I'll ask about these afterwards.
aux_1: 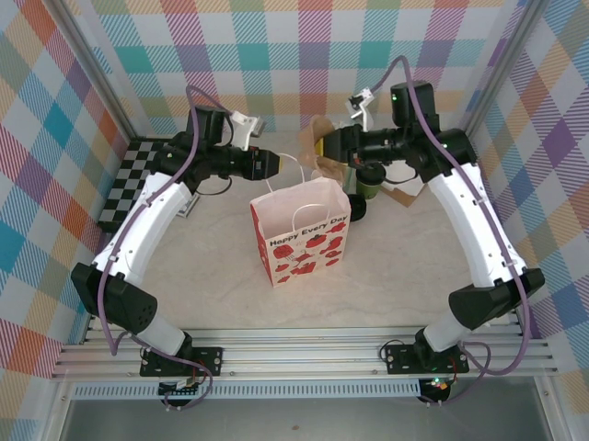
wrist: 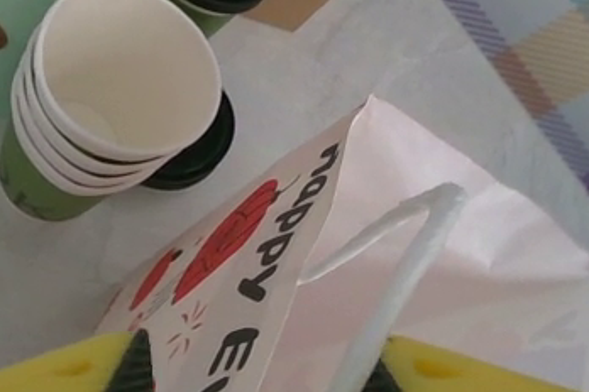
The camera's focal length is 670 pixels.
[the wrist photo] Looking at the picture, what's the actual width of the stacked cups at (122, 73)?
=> 3.2 in.
